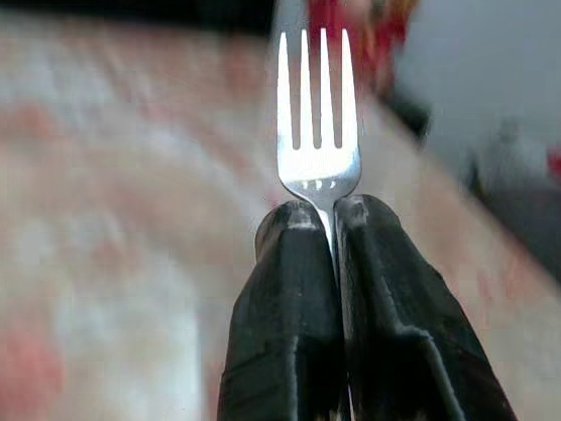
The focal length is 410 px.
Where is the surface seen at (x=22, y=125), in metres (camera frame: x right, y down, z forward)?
(-0.223, -0.073, 0.343)

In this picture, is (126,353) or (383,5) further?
(383,5)

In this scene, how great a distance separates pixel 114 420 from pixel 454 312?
0.543 feet

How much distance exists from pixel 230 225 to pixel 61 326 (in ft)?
0.421

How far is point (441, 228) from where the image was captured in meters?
0.362

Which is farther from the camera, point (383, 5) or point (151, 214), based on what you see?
point (383, 5)

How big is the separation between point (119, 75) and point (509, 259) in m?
0.450

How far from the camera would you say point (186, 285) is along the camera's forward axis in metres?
0.243

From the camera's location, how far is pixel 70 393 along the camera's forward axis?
18.0cm

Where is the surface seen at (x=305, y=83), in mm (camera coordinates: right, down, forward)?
(8, -39, 127)

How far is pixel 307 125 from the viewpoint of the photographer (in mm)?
115

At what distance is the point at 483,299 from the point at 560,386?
0.223 feet

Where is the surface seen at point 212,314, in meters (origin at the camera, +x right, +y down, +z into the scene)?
(-0.039, 0.059, 0.229)

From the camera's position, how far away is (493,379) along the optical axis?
2.48 inches

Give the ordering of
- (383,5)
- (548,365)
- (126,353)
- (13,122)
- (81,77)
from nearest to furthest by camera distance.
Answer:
(126,353) < (548,365) < (13,122) < (81,77) < (383,5)

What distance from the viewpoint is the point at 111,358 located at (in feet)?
0.644

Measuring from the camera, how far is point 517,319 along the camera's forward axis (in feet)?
0.987

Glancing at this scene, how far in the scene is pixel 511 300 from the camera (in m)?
0.315

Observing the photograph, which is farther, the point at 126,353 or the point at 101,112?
the point at 101,112

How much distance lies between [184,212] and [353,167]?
208 millimetres

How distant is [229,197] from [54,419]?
192 millimetres

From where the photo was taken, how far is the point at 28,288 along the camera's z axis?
220 millimetres

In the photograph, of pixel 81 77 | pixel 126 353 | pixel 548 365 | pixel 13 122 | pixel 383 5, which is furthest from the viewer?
pixel 383 5
